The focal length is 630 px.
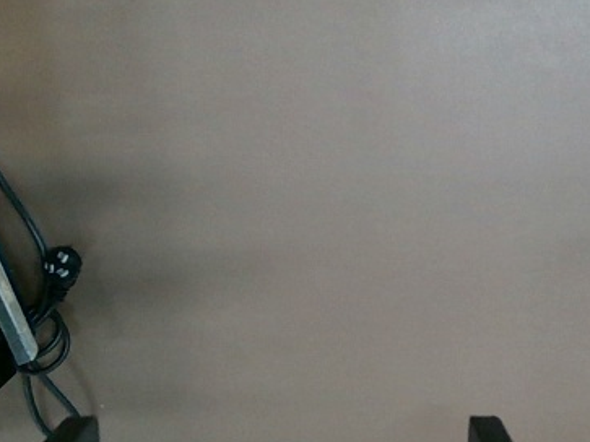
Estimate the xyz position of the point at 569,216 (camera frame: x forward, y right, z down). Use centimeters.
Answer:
(59.9, 27.1, -0.4)

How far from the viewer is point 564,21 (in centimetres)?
55.5

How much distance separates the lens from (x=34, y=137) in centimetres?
61.3

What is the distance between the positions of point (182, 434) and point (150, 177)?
0.903 ft

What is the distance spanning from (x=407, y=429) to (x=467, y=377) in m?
0.086

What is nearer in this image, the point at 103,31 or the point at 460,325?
the point at 103,31

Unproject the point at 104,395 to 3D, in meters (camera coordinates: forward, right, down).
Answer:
(0.679, -0.196, 0.181)

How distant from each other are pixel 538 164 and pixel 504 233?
0.244 feet

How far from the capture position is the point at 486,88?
575mm

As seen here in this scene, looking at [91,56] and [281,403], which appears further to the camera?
[281,403]

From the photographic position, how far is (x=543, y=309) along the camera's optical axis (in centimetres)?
62.5

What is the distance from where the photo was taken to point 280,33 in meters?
0.577

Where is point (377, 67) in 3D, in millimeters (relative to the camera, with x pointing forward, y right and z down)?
(579, 78, -143)

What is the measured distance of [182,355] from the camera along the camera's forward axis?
66.1 centimetres

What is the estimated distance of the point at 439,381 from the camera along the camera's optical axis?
0.651 meters

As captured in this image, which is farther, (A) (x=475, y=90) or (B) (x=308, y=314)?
(B) (x=308, y=314)

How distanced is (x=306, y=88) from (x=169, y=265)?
8.68 inches

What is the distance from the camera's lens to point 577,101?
57.1 cm

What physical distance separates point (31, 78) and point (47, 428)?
1.176ft

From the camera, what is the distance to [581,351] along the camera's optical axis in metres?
0.633

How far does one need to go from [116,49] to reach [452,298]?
402 mm
